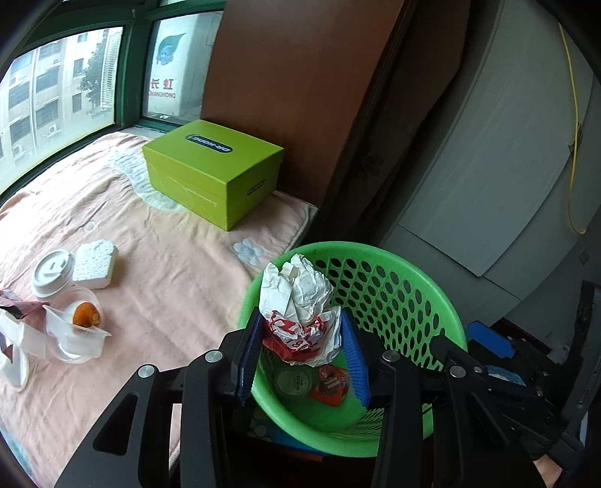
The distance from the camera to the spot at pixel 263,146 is 334 millimetres.
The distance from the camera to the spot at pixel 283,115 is 337 millimetres.
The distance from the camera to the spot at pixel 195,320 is 223 millimetres.
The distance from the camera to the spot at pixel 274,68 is 285 millimetres.
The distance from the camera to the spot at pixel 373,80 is 260 millimetres.
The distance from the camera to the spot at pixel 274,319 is 107 millimetres.
